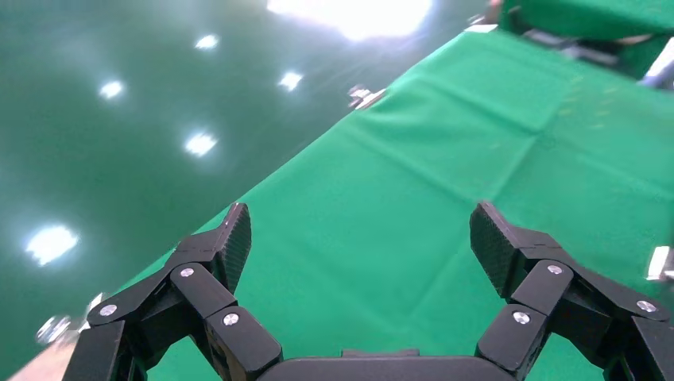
Estimate the true distance between pixel (342,126) and pixel (350,140). ~3.8 cm
What is the depth value of pixel (485,141)? ~68.1 cm
Let me know whether pixel (323,87) is farther from the camera than 40 cm. True or false? true
Find the depth of pixel (443,259). ~52.6 cm
How far does the camera sit from pixel (342,126)? ~67.0 cm
Pixel (613,23) farther than pixel (350,140) by? ~41.8 cm
Let me know whether pixel (87,276) is farther from the camera than 96 cm. True or false? false
How much is the distance from pixel (443,259) to pixel (613,23)? ~108.5 cm
